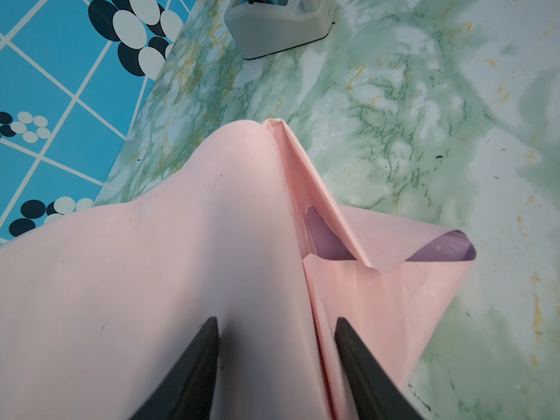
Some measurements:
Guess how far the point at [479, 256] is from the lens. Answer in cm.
about 13.1 centimetres

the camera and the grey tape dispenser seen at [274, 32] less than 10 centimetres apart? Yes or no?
no

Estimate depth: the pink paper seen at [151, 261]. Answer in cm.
about 12.6 centimetres

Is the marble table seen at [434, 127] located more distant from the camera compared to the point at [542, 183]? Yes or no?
yes

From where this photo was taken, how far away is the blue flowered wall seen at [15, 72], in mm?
about 286 millimetres

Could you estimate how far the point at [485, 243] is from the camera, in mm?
about 131 millimetres

